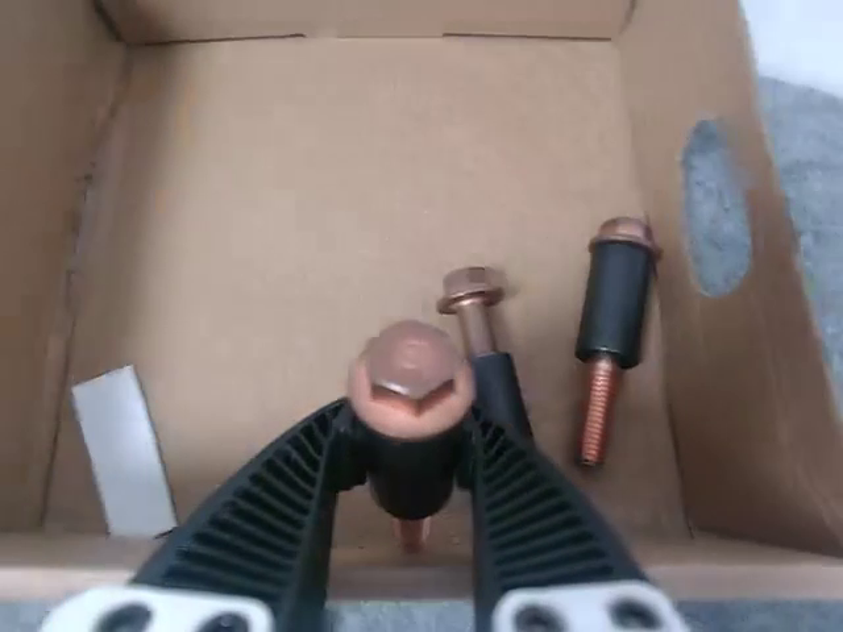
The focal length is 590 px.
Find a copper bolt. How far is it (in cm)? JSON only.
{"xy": [472, 289], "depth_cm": 17.3}
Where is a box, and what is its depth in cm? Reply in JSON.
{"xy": [239, 194], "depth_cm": 19.7}
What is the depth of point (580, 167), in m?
0.203
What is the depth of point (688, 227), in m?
0.178
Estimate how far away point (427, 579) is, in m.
0.097
